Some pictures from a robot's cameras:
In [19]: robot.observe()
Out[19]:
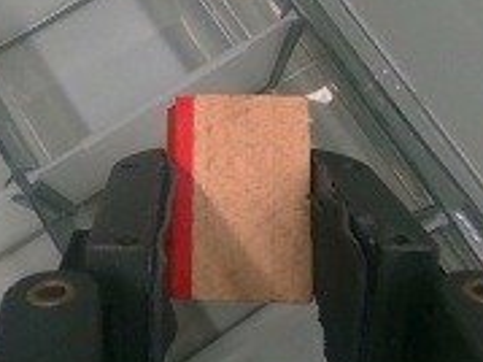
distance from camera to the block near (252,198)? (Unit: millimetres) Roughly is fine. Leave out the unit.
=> 85
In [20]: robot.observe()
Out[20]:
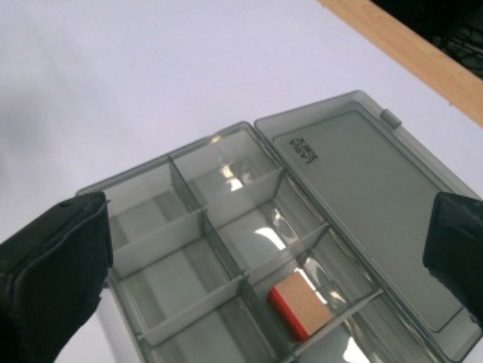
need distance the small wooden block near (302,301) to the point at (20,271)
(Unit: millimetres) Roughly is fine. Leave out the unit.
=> 176
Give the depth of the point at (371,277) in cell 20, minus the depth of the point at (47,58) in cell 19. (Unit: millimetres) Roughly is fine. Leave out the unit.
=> 60
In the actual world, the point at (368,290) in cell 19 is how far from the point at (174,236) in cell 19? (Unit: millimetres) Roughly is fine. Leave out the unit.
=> 29
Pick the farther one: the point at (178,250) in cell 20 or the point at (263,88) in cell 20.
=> point at (263,88) in cell 20
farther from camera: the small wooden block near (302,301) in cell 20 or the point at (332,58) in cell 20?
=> point at (332,58) in cell 20
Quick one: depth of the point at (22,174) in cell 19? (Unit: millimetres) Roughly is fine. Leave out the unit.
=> 107
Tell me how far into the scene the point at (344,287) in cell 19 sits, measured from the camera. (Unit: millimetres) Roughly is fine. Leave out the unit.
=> 78
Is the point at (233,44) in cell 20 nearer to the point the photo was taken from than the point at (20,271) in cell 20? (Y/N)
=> N
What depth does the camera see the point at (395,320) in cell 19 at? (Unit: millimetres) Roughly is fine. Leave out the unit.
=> 74
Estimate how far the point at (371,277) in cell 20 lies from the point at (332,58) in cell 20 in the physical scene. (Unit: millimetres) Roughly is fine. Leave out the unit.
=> 248
